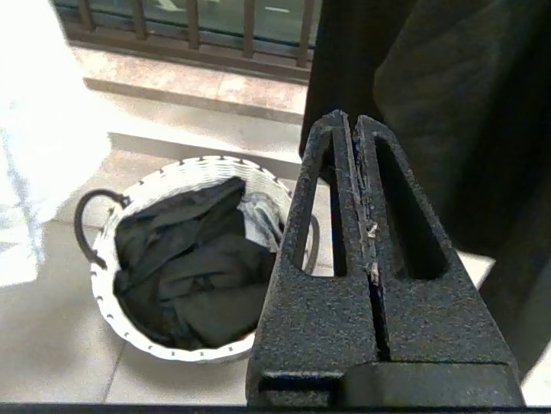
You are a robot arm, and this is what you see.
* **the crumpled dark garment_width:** 0.254 meters.
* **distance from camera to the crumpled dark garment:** 0.824 meters.
